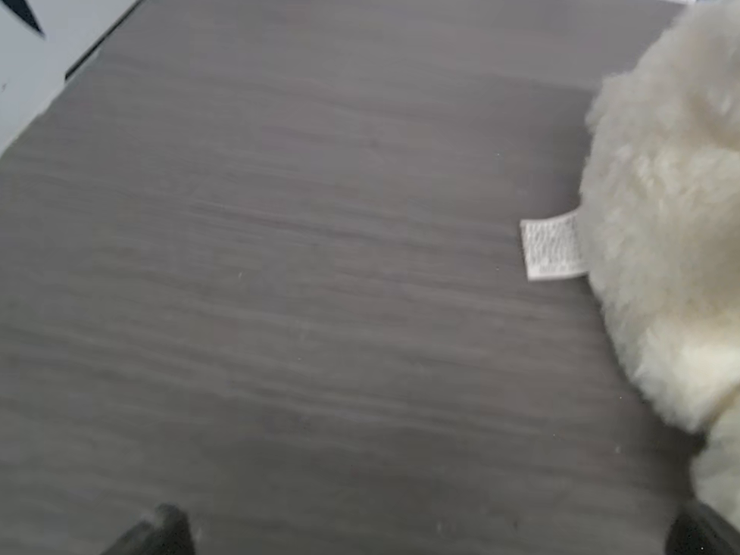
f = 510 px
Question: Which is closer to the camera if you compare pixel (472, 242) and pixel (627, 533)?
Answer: Pixel (627, 533)

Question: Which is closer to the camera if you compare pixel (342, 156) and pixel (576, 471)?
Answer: Pixel (576, 471)

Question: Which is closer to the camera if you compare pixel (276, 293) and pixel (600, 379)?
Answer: Pixel (600, 379)

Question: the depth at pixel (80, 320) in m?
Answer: 0.190 m

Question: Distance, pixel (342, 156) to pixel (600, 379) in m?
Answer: 0.147 m

